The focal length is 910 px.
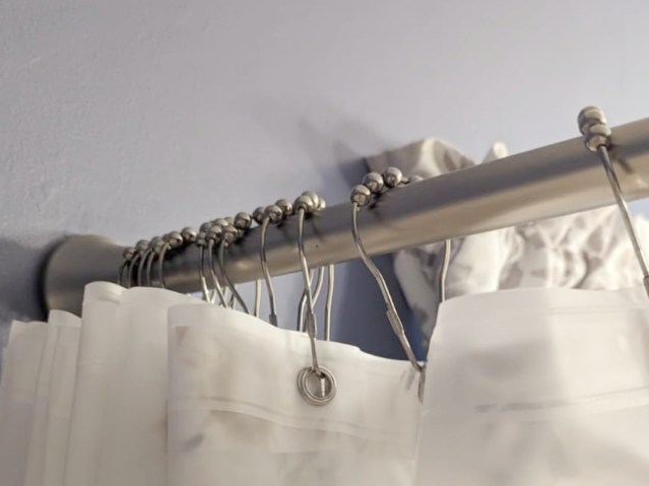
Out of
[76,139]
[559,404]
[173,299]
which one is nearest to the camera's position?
[559,404]

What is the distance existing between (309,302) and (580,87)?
0.91 metres

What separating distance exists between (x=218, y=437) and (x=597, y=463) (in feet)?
0.56

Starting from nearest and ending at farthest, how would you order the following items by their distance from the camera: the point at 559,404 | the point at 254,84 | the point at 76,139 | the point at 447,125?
1. the point at 559,404
2. the point at 76,139
3. the point at 254,84
4. the point at 447,125

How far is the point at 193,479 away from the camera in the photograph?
415 mm

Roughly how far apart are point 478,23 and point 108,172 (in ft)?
1.98

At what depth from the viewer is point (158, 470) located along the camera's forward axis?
456 millimetres

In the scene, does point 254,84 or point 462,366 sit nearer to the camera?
point 462,366

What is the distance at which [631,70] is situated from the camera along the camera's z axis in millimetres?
1394

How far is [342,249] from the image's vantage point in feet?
1.58

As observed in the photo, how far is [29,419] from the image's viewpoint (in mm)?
531

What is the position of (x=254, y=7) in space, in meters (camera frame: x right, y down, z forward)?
(-0.06, -0.22, 0.83)

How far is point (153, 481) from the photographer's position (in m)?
0.45

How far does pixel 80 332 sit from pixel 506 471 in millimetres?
248

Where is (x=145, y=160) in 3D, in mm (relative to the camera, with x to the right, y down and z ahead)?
(-138, -63, 701)

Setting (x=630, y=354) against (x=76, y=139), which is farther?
(x=76, y=139)

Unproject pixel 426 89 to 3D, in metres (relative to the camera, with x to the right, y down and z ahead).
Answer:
(0.11, -0.17, 1.00)

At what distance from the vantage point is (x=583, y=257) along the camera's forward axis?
94 cm

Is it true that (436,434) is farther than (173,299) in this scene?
No

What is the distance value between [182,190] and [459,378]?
0.38m

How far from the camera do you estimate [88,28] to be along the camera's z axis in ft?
2.26

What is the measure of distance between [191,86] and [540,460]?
0.49 m

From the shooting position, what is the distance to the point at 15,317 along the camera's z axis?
0.60m
